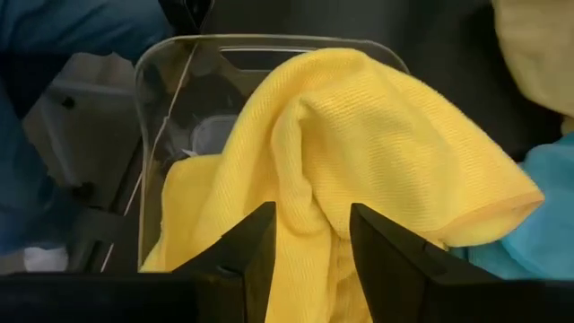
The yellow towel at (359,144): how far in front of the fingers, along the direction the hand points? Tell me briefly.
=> About 55 mm along the axis.
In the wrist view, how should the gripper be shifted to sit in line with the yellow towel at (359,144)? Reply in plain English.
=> 27 mm to the right and 10 mm up to line up with the yellow towel at (359,144).
